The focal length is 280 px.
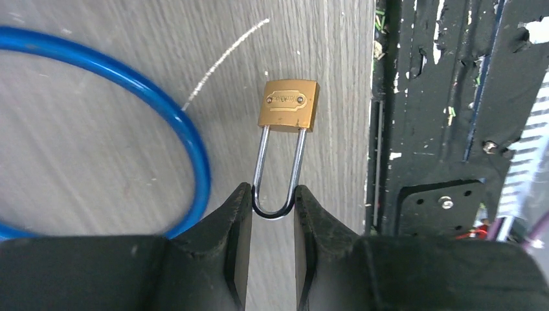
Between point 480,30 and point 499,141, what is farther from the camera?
point 499,141

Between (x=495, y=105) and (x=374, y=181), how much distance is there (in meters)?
0.099

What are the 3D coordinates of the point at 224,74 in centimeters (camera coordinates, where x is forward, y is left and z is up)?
(17.3, 3.1, 5.1)

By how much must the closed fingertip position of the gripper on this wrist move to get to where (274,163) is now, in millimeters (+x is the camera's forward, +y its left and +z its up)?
(60, -2, 13)

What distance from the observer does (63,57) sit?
0.496ft

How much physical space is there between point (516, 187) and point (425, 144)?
0.103m

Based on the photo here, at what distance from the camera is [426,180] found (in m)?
0.228

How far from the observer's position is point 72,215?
21.8cm

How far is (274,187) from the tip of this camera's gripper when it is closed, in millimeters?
72

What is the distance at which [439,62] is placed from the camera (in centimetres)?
17.9

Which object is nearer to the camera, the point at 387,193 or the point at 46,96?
the point at 46,96

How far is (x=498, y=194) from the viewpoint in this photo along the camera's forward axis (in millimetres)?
237

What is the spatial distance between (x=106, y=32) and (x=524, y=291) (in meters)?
0.193

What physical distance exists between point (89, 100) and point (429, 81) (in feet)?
0.722

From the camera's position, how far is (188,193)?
0.711ft

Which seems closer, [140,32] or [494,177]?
[140,32]

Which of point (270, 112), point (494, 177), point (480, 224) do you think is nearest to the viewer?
point (270, 112)

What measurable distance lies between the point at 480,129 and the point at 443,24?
86 mm

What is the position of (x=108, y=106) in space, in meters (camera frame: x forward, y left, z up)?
(0.176, 0.105, 0.032)

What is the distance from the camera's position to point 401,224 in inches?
9.66

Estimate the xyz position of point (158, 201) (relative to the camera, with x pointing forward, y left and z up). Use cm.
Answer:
(21.9, 9.1, -3.5)

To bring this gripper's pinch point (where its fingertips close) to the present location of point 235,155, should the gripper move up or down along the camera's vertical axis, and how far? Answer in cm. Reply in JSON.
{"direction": "up", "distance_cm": 1.9}

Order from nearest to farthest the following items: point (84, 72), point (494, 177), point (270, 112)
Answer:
point (270, 112)
point (84, 72)
point (494, 177)

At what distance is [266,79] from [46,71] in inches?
5.09

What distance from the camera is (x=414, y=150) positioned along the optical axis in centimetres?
21.3

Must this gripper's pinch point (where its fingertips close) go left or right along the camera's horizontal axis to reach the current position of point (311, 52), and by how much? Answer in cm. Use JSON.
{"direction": "right", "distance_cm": 2.5}

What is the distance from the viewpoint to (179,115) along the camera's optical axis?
0.580 ft
